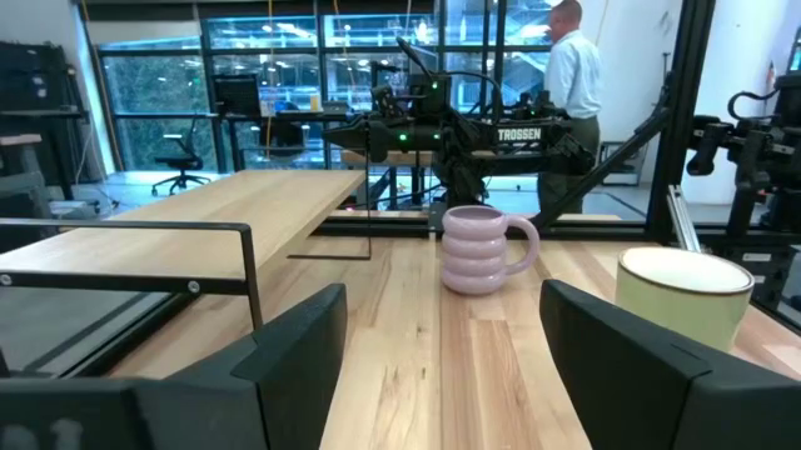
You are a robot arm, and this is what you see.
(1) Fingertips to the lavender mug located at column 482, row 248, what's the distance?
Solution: Looks like 423 millimetres.
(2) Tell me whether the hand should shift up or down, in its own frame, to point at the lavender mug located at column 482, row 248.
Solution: It's down in the gripper's frame.
